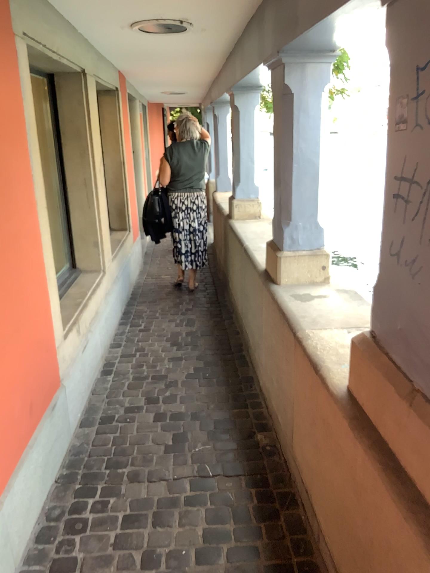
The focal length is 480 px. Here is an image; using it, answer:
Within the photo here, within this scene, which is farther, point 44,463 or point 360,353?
point 44,463

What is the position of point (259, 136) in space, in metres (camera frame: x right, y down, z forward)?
(0.41, -1.28, 4.27)

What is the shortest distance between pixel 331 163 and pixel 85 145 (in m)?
1.74

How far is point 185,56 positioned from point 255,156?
3.36 feet

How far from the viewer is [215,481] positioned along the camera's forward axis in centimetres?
209

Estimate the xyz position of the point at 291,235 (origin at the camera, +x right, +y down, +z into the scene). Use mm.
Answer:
(393, -230, 2451)

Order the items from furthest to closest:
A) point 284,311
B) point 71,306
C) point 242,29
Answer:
1. point 242,29
2. point 71,306
3. point 284,311

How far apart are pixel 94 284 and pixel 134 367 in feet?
2.19

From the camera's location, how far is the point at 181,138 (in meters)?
4.37

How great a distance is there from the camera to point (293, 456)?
2076 mm

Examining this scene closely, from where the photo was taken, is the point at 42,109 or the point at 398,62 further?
the point at 42,109

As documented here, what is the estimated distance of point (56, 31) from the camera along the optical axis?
8.41 feet

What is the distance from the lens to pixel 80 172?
3.31 meters

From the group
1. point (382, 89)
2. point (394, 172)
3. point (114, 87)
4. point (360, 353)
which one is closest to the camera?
point (394, 172)

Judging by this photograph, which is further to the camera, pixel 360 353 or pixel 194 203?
pixel 194 203

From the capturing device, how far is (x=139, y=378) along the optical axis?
2.99 meters

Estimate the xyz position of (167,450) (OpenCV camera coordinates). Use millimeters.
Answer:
(-221, 815, 2307)

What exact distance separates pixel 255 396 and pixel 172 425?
548 millimetres

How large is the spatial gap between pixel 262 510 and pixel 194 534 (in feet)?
0.94

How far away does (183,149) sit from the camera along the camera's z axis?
4352mm

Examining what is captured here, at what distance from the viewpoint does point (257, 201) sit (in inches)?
172

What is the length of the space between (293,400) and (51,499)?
3.58 feet

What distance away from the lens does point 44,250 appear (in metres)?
2.07
